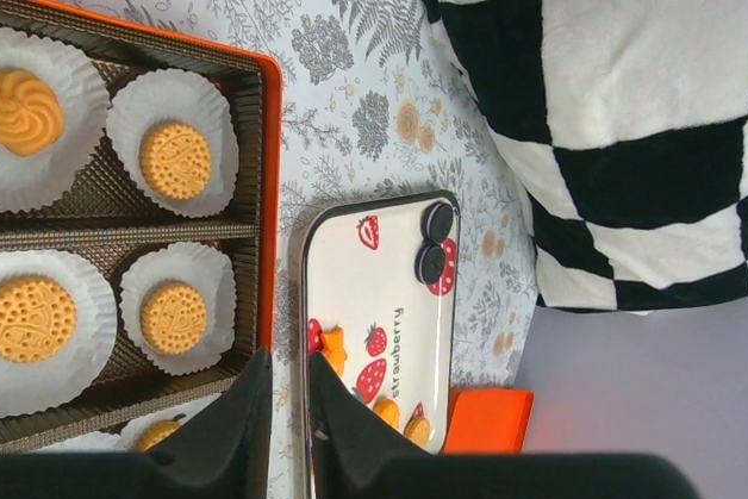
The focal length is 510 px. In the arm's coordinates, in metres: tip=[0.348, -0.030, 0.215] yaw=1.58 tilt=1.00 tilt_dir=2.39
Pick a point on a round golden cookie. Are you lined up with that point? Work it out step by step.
Round golden cookie: at (27, 310)
Going straight down, the gripper lands at: (39, 273)
Gap right in the image ≈ -0.008 m
Gap up in the image ≈ -0.019 m
Image right, in the arm's axes = (cos(yaw), sin(yaw)) = (cos(1.58), sin(1.58)) = (-0.009, 1.000)
Image up, in the arm's axes = (-sin(yaw), cos(yaw)) = (-1.000, -0.009)
Move = gap right · image right + gap up · image up = -0.008 · (-0.009, 1.000) + (-0.019) · (-1.000, -0.009) = (0.019, -0.008) m
New position = tip + move = (0.348, -0.030) + (0.019, -0.008) = (0.367, -0.038) m
Length of the move = √(0.019² + (-0.008)²) = 0.021 m
Lined up (within 0.02 m)? 0.021 ≥ 0.02, so no
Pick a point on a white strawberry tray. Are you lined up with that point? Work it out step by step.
White strawberry tray: at (368, 298)
Going straight down, the gripper lands at: (39, 273)
Gap right in the image ≈ 0.316 m
Gap up in the image ≈ -0.068 m
Image right, in the arm's axes = (cos(yaw), sin(yaw)) = (cos(1.58), sin(1.58)) = (-0.009, 1.000)
Image up, in the arm's axes = (-sin(yaw), cos(yaw)) = (-1.000, -0.009)
Move = gap right · image right + gap up · image up = 0.316 · (-0.009, 1.000) + (-0.068) · (-1.000, -0.009) = (0.065, 0.317) m
New position = tip + move = (0.348, -0.030) + (0.065, 0.317) = (0.413, 0.287) m
Length of the move = √(0.065² + 0.317²) = 0.324 m
Lined up (within 0.02 m)? 0.324 ≥ 0.02, so no
